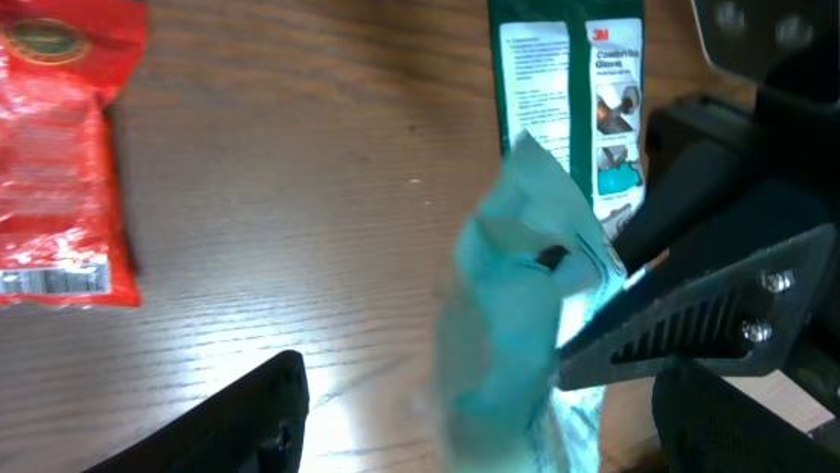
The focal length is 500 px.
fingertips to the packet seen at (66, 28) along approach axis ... 160 mm
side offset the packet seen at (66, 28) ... Left: 183 mm
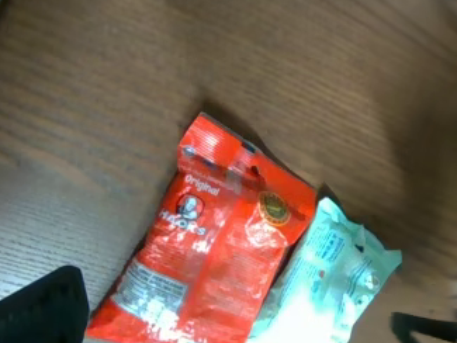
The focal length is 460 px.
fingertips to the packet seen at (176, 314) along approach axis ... 143 mm
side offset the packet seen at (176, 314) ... Left: 68 mm
